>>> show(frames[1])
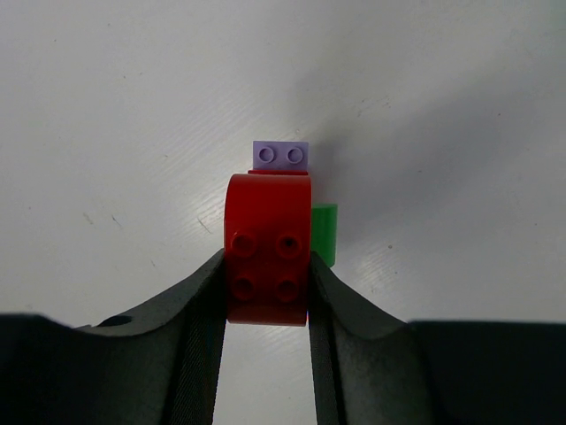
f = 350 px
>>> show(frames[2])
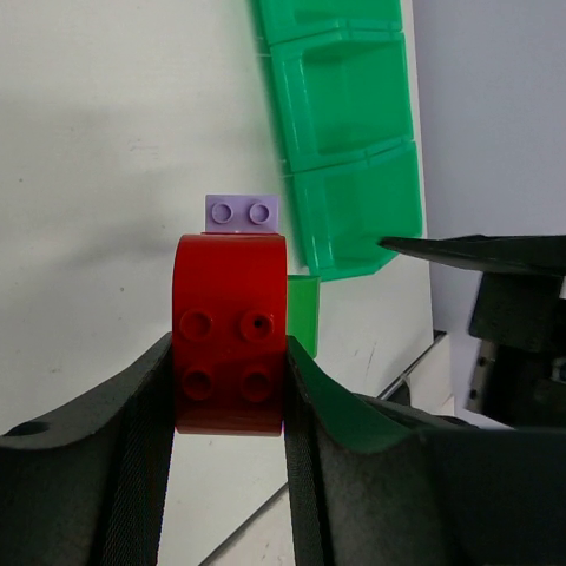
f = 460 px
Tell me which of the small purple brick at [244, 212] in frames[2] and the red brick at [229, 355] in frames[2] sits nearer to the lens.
The red brick.
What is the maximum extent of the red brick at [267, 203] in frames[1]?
Roughly 0.057 m.
